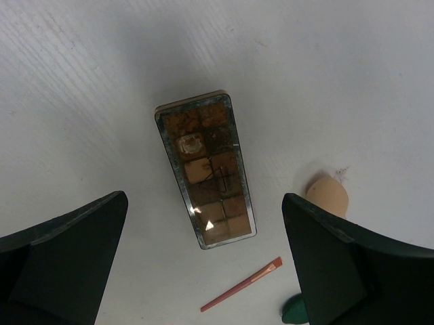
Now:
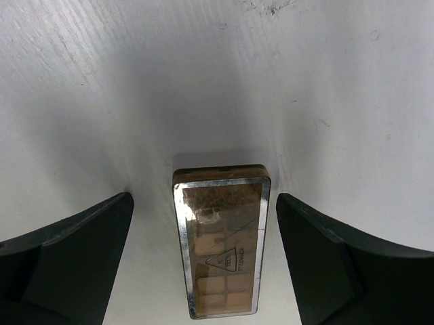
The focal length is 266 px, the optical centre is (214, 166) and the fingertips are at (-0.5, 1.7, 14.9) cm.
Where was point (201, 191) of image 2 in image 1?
[178, 117]
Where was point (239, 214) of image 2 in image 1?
[215, 137]
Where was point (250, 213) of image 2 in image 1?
[224, 134]
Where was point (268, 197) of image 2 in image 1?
[233, 113]
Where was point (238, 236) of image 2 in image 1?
[220, 158]
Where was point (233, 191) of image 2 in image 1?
[203, 113]
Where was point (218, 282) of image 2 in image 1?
[216, 207]
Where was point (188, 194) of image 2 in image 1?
[168, 122]
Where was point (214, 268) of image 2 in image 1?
[207, 191]
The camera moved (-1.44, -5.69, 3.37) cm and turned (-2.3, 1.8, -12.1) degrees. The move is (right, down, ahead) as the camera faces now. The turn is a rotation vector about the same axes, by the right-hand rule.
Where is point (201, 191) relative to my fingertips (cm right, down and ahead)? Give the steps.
Match in image 1: (178, 117)
Lens distortion: small
Without the rotation = (178, 117) rotated by (2.3, -1.8, 12.1) degrees = (182, 98)
Parallax in y = 98 - 191 = -93 px
Pixels from centre = 98 - 166 = -68 px
Depth = (focal length * move down - pixels from centre * move ahead) / parallax = (266 * (-5.69) - (-68) * 3.37) / (-93) = (-1513.54 - (-229.16)) / (-93) = -1284.38 / (-93) = 13.8 cm
Right of the camera = (x - centre x) * depth / focal length = (201 - 214) * 13.8 / 266 = -0.7 cm
Down from the camera = (y - centre y) * depth / focal length = (191 - 166) * 13.8 / 266 = 1.3 cm
From the fingertips = (right, down, depth) - fingertips = (-0.7, 1.3, 13.8) - (-0.5, 1.7, 14.9) = (-0.2, -0.4, -1.1) cm
If I closed now, would that point be between the fingertips? maybe
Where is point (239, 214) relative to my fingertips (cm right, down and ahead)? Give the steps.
Match in image 1: (215, 137)
Lens distortion: small
Without the rotation = (215, 137) rotated by (2.3, -1.8, 12.1) degrees = (214, 126)
Parallax in y = 126 - 214 = -88 px
Pixels from centre = 126 - 166 = -40 px
Depth = (focal length * move down - pixels from centre * move ahead) / parallax = (266 * (-5.69) - (-40) * 3.37) / (-88) = (-1513.54 - (-134.8)) / (-88) = -1378.74 / (-88) = 15.7 cm
Right of the camera = (x - centre x) * depth / focal length = (239 - 214) * 15.7 / 266 = 1.5 cm
Down from the camera = (y - centre y) * depth / focal length = (214 - 166) * 15.7 / 266 = 2.8 cm
From the fingertips = (right, down, depth) - fingertips = (1.5, 2.8, 15.7) - (-0.5, 1.7, 14.9) = (2.0, 1.1, 0.8) cm
If I closed now, would that point be between the fingertips? maybe
